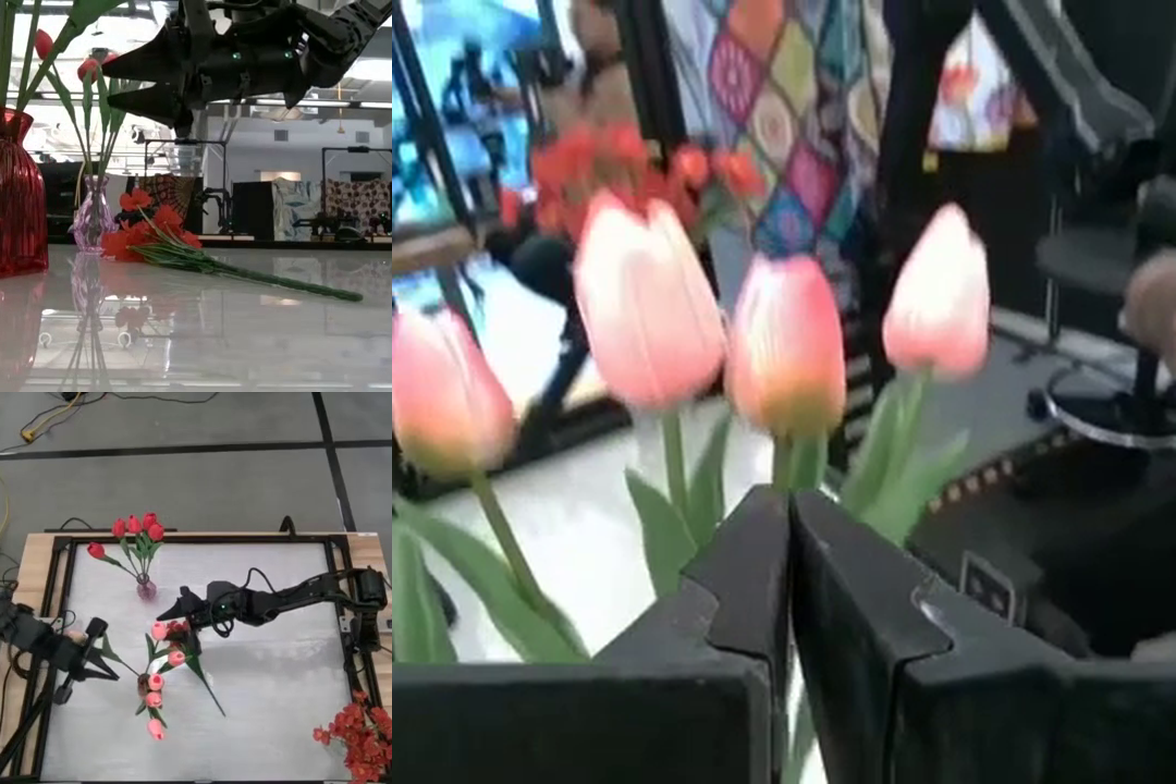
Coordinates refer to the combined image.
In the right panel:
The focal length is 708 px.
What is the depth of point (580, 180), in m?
0.545
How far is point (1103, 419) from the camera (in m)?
2.011
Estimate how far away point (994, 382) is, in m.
2.365
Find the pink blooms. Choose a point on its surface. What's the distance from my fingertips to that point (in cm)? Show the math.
Where the fingertips would meet: pixel (785, 522), depth ≈ 11.0 cm
Pink blooms: pixel (647, 306), depth ≈ 16.1 cm
Forward = object depth − fingertip depth = 16.1 − 11.0 = 5.1 cm
Right of the fingertips ≈ -2.6 cm
Down from the fingertips ≈ -4.0 cm
Total distance = √(forward² + right² + down²) = √(5.1² + (-2.6)² + (-4.0)²) = 7.0 cm
